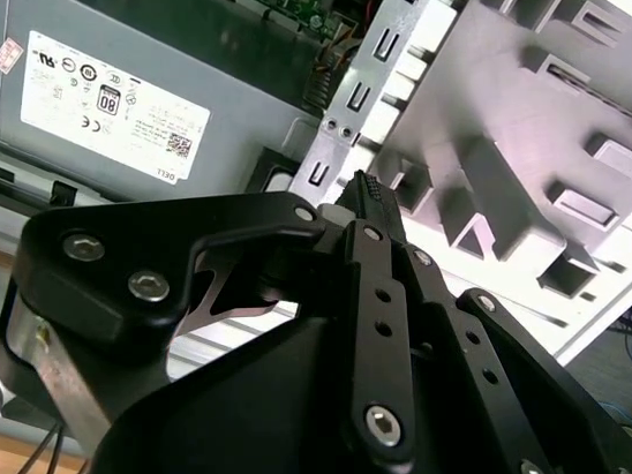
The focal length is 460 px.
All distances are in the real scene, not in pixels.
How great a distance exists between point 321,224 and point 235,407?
0.06m

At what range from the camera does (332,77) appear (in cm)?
25.2

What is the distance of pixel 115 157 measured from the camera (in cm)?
21.6

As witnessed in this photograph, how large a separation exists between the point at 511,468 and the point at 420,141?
0.32 meters

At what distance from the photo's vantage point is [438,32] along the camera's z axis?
317mm

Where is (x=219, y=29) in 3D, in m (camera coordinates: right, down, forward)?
(-0.065, -0.140, 0.307)

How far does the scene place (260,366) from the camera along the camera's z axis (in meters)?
0.07

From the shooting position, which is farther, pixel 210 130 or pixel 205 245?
pixel 210 130

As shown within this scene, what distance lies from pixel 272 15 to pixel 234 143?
5.97 inches

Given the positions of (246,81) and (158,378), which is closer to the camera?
(158,378)

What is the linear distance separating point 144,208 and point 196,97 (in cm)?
11.9

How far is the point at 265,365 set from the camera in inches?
2.98

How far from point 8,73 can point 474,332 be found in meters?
0.21

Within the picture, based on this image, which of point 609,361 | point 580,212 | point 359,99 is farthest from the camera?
point 609,361

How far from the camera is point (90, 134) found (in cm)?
21.0

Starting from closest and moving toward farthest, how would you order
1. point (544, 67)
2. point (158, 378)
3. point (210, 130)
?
point (158, 378)
point (210, 130)
point (544, 67)

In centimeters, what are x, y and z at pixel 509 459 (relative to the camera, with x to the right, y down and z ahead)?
(2.9, 3.3, 6.6)

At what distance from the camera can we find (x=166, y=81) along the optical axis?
195 mm

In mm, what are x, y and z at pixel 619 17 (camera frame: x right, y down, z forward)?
(206, -148, 296)

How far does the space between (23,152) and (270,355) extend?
0.652 feet

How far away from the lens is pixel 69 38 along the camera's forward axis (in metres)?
0.19

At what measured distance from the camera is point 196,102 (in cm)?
19.9

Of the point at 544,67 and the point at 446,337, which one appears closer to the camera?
the point at 446,337
